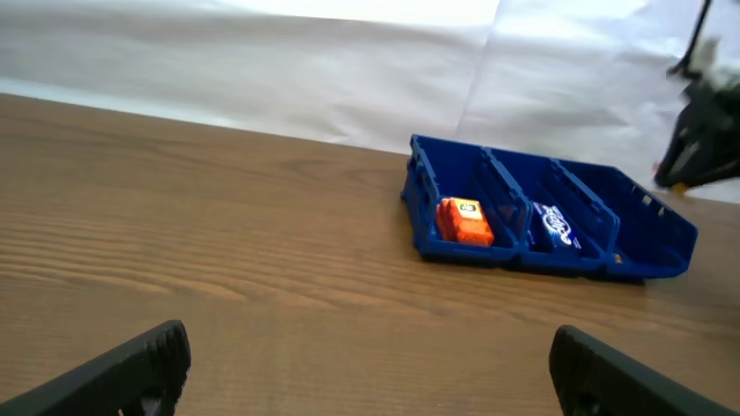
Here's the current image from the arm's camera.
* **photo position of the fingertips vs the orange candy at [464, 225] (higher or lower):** lower
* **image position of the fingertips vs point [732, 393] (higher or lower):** higher
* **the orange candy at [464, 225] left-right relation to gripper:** right
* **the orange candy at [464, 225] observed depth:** 15 inches
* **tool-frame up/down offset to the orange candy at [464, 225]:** 5 inches down
